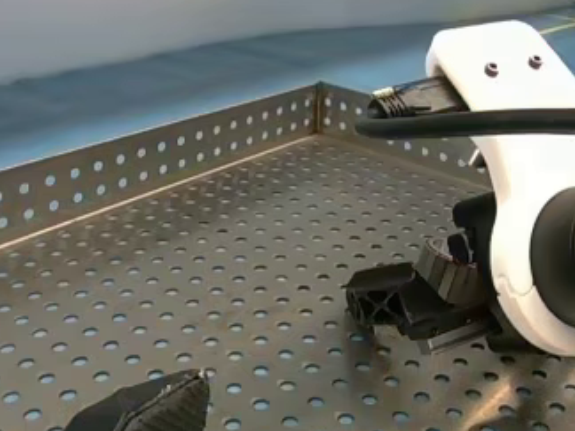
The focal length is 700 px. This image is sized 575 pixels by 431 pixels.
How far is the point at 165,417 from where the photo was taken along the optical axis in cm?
8.8

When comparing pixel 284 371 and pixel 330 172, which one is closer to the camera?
pixel 284 371

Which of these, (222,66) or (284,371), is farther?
(222,66)

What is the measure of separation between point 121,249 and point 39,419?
0.130 metres

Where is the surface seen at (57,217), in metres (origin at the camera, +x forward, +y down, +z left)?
(0.398, 0.002, 0.124)

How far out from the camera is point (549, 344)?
0.775 feet

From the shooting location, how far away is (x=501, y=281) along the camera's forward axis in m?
0.237

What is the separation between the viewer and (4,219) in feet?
1.238

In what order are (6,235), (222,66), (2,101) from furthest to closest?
(222,66) → (2,101) → (6,235)

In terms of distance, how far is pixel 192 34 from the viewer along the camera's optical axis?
29.39 inches

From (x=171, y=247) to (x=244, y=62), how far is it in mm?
374

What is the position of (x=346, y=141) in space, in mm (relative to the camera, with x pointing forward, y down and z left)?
(526, -54, -45)

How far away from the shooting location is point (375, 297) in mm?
298

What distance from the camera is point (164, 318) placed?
320 millimetres

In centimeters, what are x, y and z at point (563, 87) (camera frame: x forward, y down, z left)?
(27.7, -5.2, -11.1)

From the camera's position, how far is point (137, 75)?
66.1cm

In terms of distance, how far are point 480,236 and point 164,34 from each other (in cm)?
53.6

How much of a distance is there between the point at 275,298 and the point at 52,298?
10.2cm

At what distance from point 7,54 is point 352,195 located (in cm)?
34.9

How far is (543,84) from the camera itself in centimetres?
27.8

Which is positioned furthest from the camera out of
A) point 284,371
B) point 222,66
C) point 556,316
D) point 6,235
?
point 222,66

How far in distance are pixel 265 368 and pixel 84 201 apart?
0.575 feet
